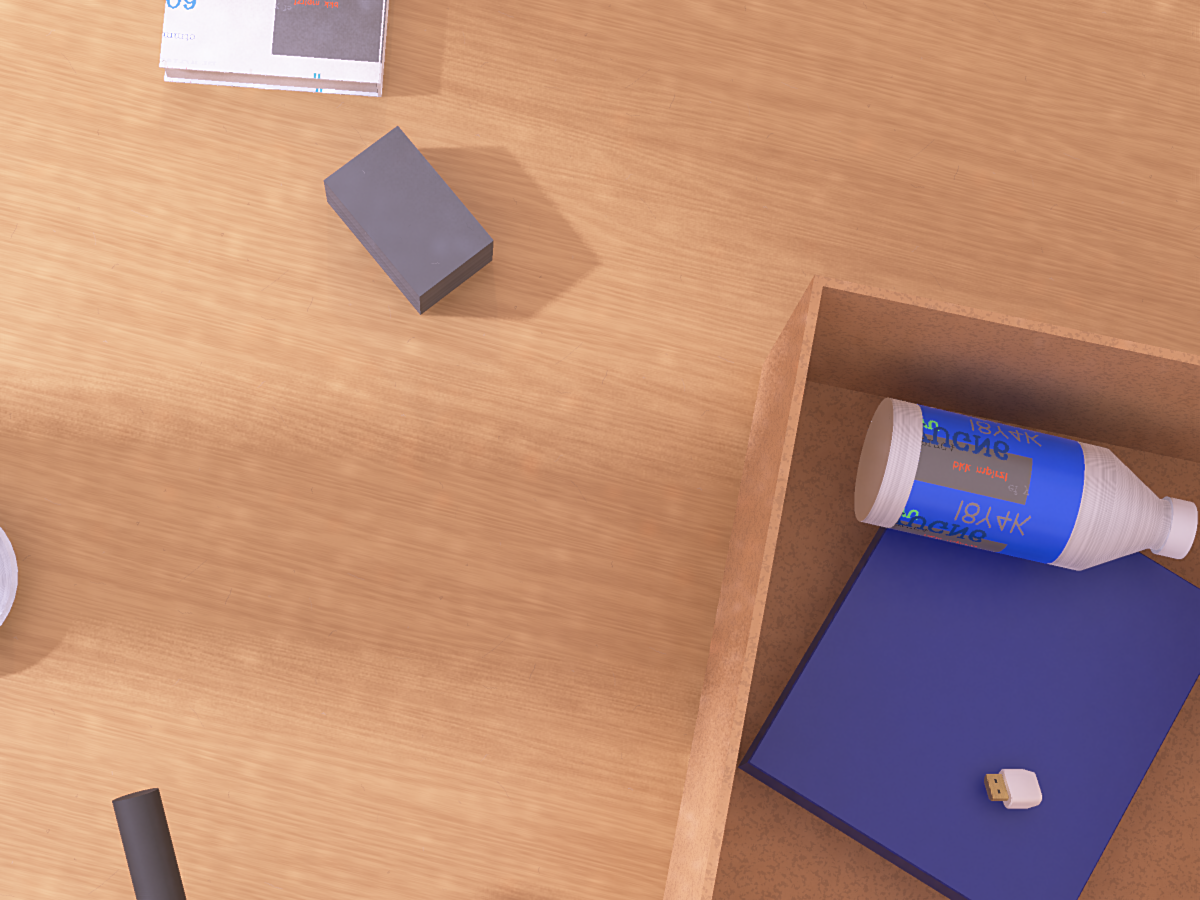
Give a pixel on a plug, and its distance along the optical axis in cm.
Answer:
(1014,788), 106.9 cm

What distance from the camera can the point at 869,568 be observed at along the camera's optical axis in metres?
1.103

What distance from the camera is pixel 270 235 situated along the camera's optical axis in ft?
3.810

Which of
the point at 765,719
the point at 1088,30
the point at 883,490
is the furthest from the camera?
the point at 1088,30

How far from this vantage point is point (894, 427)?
1047mm

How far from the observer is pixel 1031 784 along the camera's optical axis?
3.522ft

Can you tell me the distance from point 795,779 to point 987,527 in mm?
160

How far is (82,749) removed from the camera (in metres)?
1.097

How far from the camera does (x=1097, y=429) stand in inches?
45.00

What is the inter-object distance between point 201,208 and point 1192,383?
53.1 centimetres

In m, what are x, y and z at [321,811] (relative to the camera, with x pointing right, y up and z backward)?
(-0.144, -0.187, -1.099)

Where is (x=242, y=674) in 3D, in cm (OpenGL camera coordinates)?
(-18.7, -11.7, -111.1)

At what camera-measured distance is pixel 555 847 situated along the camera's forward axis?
1.103 m

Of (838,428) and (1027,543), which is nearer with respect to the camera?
(1027,543)

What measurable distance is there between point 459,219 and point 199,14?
18.7 centimetres

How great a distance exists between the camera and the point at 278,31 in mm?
1164

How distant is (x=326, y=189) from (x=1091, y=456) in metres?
0.425

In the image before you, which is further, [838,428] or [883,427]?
[838,428]
